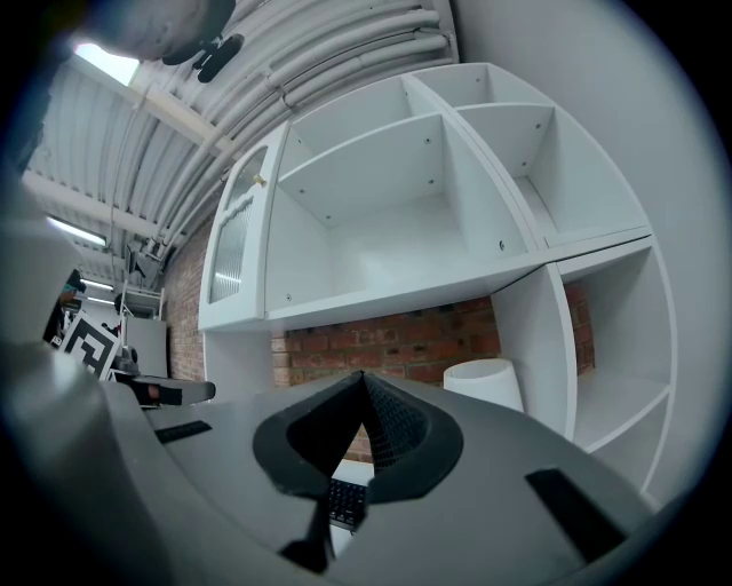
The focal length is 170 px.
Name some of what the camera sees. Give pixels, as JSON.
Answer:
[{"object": "keyboard", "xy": [345, 501]}]

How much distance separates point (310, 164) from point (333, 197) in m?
0.12

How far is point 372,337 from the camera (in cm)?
50.7

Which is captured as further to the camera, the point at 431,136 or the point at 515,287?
the point at 431,136

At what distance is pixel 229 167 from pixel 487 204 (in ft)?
5.89

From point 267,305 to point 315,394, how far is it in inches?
9.88

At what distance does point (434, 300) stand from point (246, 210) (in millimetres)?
477

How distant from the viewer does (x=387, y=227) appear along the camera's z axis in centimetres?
48.4

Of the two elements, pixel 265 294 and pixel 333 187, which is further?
pixel 333 187

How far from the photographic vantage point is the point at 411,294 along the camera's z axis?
0.695ft

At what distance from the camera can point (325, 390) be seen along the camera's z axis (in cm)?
8.0

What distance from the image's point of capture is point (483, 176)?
0.20m

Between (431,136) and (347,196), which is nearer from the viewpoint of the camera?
(431,136)

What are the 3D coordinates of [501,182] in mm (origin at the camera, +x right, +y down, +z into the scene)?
(178, -143, 173)

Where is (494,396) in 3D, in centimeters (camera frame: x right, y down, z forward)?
(17.0, 14.1, 17.9)

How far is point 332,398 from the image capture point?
7.5 centimetres

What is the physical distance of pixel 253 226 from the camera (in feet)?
1.02

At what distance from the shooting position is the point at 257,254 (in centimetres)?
28.2
